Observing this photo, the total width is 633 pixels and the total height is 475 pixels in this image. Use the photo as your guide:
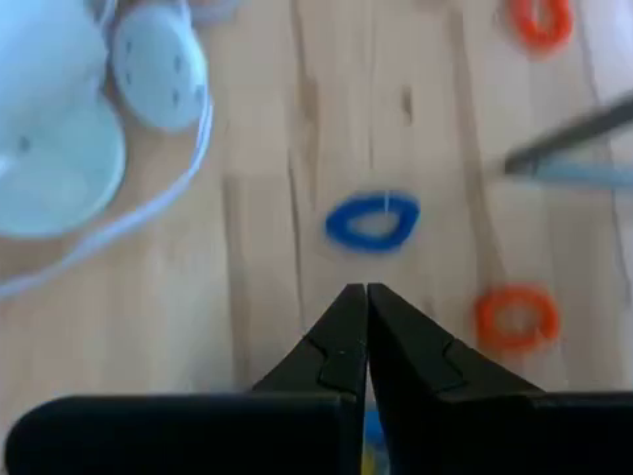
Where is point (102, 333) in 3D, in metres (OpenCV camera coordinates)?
(-0.129, 0.058, 0.265)

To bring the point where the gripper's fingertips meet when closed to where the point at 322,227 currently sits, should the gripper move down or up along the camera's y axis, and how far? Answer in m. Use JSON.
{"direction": "up", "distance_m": 0.024}

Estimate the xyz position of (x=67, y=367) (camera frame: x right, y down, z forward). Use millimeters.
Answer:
(-148, 78, 262)

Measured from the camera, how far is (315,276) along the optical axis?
278 mm

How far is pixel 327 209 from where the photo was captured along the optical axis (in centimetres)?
28.1

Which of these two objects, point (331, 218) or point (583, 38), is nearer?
point (331, 218)

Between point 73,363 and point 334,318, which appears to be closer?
point 334,318

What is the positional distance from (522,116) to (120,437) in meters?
0.323

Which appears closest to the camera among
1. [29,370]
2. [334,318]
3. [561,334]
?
[334,318]

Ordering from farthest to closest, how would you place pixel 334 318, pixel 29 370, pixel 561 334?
pixel 561 334
pixel 29 370
pixel 334 318

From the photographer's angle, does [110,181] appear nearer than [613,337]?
Yes

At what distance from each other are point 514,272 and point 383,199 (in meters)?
0.104

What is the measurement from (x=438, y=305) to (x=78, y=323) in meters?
0.225

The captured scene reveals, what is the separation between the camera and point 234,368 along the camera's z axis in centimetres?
26.9

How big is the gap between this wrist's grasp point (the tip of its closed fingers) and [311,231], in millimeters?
173

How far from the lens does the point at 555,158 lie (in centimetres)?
29.6

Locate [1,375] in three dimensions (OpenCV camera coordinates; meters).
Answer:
(-0.184, 0.081, 0.259)

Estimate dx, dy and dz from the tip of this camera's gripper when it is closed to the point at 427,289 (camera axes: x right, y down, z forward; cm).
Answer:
(5.9, 1.7, 17.4)

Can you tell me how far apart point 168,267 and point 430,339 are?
0.744 feet

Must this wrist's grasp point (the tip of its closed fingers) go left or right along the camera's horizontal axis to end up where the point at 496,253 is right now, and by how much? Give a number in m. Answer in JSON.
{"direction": "right", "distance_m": 0.107}

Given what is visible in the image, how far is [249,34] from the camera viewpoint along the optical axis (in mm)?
287

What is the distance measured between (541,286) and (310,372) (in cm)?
27.2

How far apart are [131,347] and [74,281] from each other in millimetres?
53

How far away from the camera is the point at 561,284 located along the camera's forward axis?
0.289 m

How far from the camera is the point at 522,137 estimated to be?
0.970ft

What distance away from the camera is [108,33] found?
0.863 ft

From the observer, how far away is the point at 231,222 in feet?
0.906
